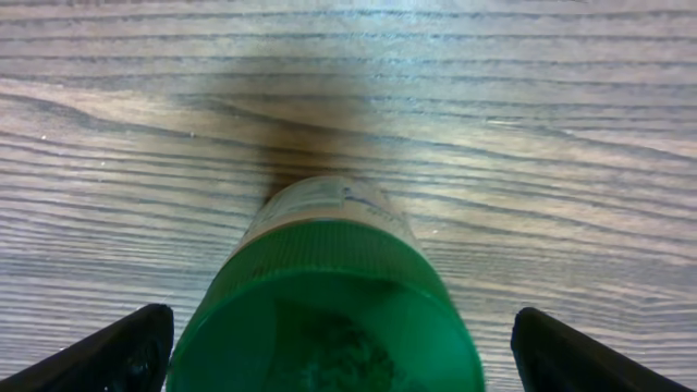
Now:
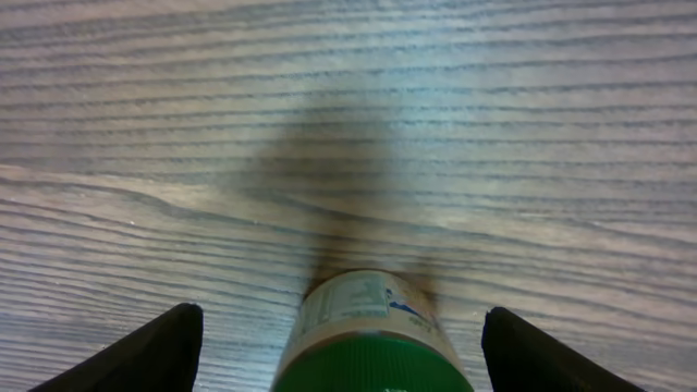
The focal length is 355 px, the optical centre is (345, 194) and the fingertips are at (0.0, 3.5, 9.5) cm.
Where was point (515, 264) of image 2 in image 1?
[481, 177]
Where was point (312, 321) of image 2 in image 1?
[256, 224]
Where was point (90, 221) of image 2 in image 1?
out of view
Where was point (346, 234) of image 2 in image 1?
[298, 146]
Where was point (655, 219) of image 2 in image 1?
[630, 126]
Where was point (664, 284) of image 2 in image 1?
[633, 196]
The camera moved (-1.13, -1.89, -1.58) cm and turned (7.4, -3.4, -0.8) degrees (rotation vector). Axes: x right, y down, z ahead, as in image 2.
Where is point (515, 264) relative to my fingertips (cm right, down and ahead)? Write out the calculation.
In image 1: (481, 177)
Lens distortion: small
Corrected for the turn = (481, 177) rotated by (-7.4, 3.4, 0.8) degrees = (506, 225)
Parallax in y = 225 - 264 = -39 px
Pixels from centre = 225 - 194 = 31 px
Depth = (focal length × move down - pixels from centre × move ahead) / parallax = (355 × (-1.89) - 31 × (-1.58)) / (-39) = (-670.95 - (-48.98)) / (-39) = -621.97 / (-39) = 15.9 cm
Right of the camera = (x - centre x) × depth / focal length = (515 - 345) × 15.9 / 355 = 7.6 cm
Down from the camera = (y - centre y) × depth / focal length = (264 - 194) × 15.9 / 355 = 3.1 cm
Offset = (right, down, depth) - fingertips = (7.6, 3.1, 15.9) - (0.0, 3.5, 9.5) = (7.6, -0.4, 6.4) cm
Between the fingers? no
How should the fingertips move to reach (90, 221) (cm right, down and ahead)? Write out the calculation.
In image 1: out of view, so can't triangulate
Depth by eye ≈ 16.3 cm
Right of the camera = (x - centre x) × depth / focal length = (90 - 345) × 16.3 / 355 = -11.7 cm
Down from the camera = (y - centre y) × depth / focal length = (221 - 194) × 16.3 / 355 = 1.2 cm
Offset = (right, down, depth) - fingertips = (-11.7, 1.2, 16.3) - (0.0, 3.5, 9.5) = (-11.7, -2.3, 6.8) cm
Between the fingers? no
